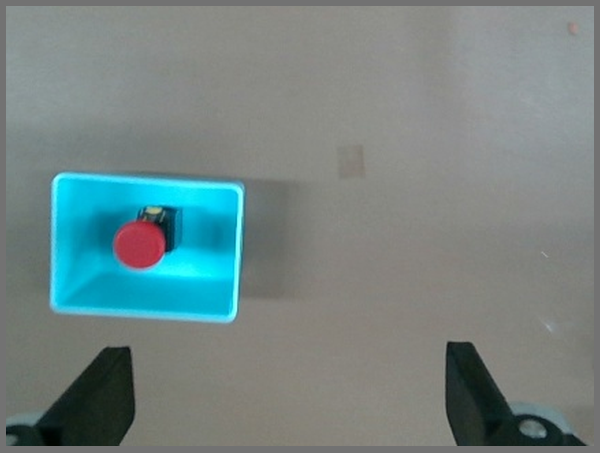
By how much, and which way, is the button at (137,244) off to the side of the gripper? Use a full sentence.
The horizontal offset in the image from the tool tip to the button at (137,244) is 132 millimeters to the left.
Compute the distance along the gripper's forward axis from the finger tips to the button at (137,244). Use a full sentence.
The gripper's remaining advance to be level with the button at (137,244) is 232 millimeters.
